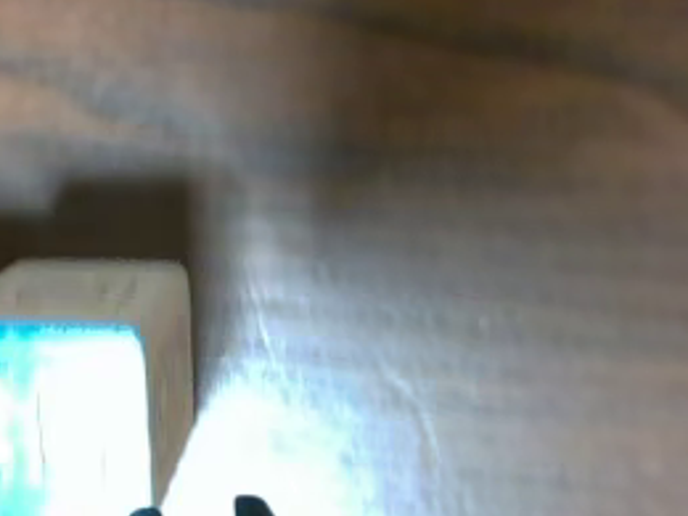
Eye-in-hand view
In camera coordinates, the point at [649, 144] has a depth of 12.9 centimetres.
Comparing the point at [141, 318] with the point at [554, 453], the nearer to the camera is the point at [141, 318].
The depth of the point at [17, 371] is 10.7 centimetres.
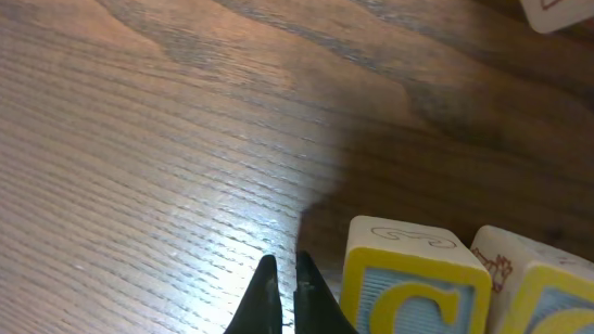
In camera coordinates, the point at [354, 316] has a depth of 7.8 centimetres.
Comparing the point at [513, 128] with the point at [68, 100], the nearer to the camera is the point at [513, 128].
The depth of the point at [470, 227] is 10.3 centimetres.
